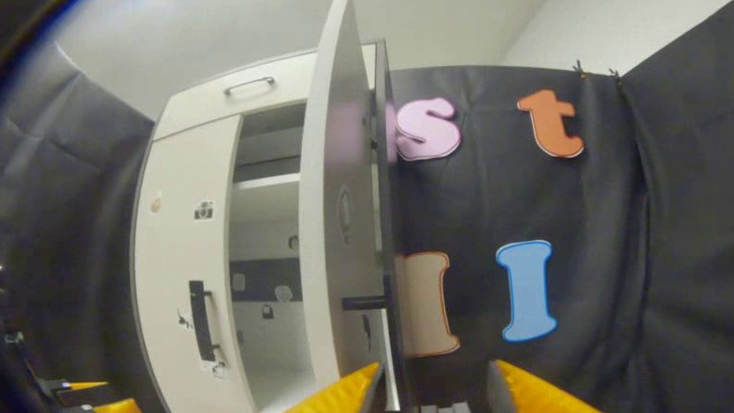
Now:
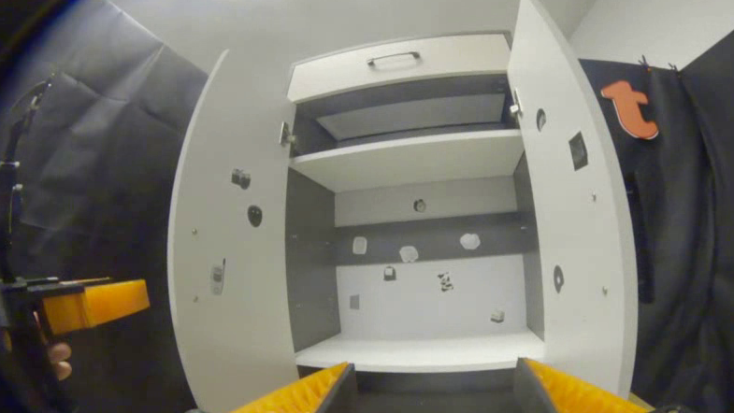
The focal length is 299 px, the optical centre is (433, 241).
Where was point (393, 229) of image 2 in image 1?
[268, 266]
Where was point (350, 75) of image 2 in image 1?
[212, 106]
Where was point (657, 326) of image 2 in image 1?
[574, 366]
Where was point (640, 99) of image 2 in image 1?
[566, 111]
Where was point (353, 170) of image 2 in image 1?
hidden
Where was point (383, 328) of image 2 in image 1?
[267, 366]
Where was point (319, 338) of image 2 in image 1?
hidden
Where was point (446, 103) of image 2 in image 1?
hidden
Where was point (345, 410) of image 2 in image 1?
on the gripper
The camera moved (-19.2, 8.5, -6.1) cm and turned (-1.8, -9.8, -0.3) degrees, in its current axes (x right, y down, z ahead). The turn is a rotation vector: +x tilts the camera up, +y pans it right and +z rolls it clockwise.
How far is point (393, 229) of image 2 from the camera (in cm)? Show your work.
In image 1: (268, 266)
Lens distortion: too large to triangulate
Estimated depth ≈ 81.6 cm
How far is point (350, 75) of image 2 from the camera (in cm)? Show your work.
In image 1: (212, 106)
Lens distortion: too large to triangulate
Estimated depth ≈ 51.9 cm
